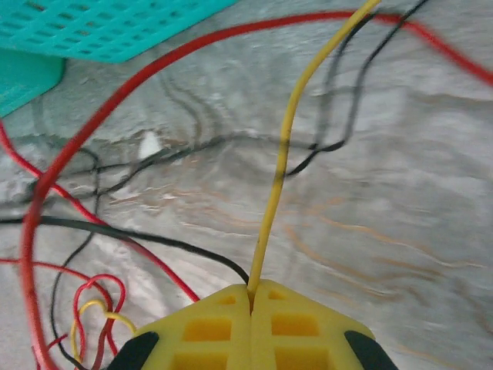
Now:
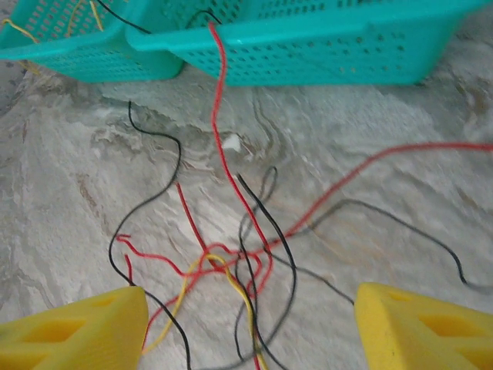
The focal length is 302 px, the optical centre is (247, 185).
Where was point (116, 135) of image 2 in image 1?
[28, 184]
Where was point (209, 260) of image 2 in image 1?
hidden
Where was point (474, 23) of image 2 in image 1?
out of view
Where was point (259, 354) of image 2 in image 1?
out of view
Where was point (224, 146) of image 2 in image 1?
[142, 155]
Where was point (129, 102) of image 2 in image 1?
[28, 135]
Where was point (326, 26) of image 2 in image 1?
out of view
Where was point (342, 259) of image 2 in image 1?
[370, 293]
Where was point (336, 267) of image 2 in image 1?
[364, 311]
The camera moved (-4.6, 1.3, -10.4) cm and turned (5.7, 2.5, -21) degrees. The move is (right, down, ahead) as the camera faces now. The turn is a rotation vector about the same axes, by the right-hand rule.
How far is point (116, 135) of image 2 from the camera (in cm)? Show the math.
In image 1: (28, 184)
Lens distortion: small
Corrected for the turn = (28, 184) rotated by (-5.7, -2.5, 21) degrees = (19, 131)
Disparity in x = 19 - 116 = -97 px
Pixels from centre = 19 - 247 = -228 px
Depth = (focal length * move right - pixels from centre * move ahead) / disparity = (302 * (-4.6) - (-228) * (-10.4)) / (-97) = (-1389.2 - 2371.2) / (-97) = -3760.4 / (-97) = 38.8 cm
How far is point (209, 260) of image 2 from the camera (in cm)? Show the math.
In image 1: hidden, so can't triangulate
Depth ≈ 25.7 cm
